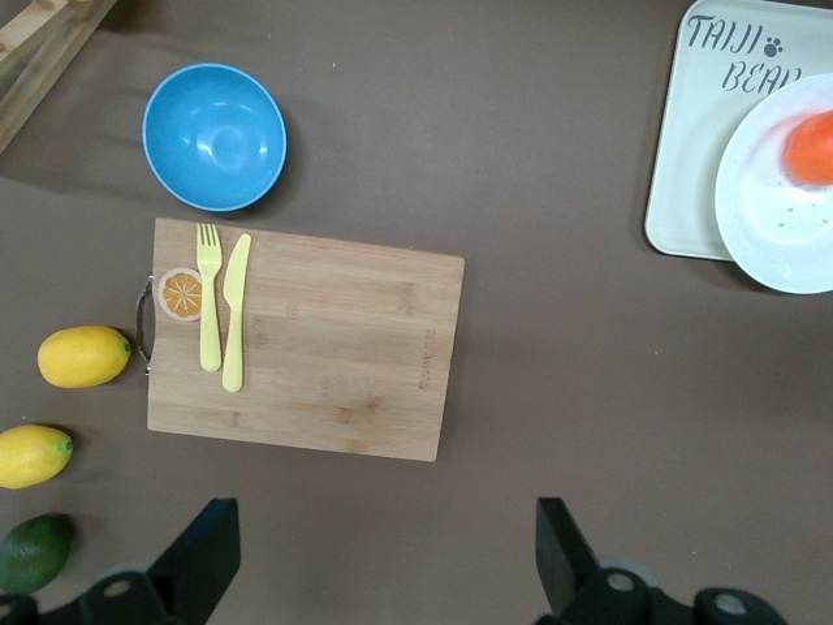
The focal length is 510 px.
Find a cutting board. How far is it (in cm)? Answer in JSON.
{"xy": [352, 322], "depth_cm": 55.0}
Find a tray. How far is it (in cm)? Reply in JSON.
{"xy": [742, 48], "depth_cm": 53.0}
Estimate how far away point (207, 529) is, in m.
0.129
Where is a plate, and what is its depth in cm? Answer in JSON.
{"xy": [773, 218], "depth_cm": 55.9}
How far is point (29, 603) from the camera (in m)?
0.099
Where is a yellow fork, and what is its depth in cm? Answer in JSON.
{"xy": [210, 253], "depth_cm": 52.8}
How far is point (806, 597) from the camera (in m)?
0.645
